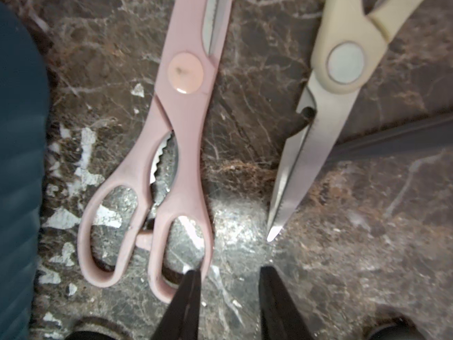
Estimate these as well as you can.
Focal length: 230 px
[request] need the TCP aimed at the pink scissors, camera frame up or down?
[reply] up
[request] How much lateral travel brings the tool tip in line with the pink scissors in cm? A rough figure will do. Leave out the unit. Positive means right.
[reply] -1
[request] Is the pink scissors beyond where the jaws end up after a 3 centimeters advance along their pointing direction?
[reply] Yes
